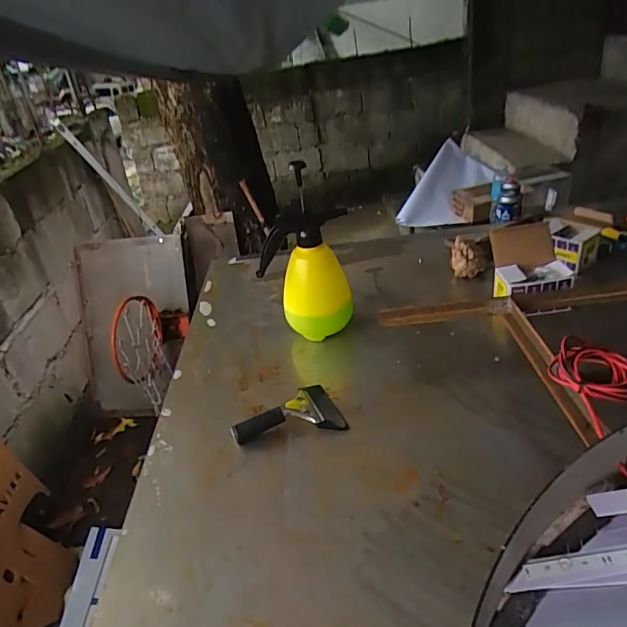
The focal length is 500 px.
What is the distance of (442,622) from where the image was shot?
1.787 ft

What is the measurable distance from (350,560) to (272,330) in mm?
586

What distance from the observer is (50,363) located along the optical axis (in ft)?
6.53

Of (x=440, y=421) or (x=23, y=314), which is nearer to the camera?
(x=440, y=421)

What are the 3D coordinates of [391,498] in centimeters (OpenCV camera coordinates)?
(10.7, 25.4, 69.4)

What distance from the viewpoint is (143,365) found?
74.25 inches

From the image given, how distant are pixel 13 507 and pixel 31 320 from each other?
71.8 centimetres

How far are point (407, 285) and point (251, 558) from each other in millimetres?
779

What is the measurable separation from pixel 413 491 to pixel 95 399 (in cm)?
190.5

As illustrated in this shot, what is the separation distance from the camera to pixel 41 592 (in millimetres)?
1404

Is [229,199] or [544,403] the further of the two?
[229,199]

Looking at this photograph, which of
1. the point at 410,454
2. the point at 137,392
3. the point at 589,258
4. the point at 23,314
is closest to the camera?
the point at 410,454

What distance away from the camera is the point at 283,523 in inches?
26.96

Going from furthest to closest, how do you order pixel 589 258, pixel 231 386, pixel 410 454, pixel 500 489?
pixel 589 258, pixel 231 386, pixel 410 454, pixel 500 489

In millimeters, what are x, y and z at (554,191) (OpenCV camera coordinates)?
(722, -365, 1507)

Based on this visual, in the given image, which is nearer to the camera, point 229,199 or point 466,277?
point 466,277

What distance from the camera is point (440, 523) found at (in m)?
0.65

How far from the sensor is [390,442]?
78.9 centimetres

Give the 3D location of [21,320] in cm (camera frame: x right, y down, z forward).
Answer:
(-107.6, 2.8, 185.5)

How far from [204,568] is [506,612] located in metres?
0.36

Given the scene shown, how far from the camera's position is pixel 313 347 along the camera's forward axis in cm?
105.1

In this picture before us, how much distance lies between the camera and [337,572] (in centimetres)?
61.1

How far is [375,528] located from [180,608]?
0.838 ft
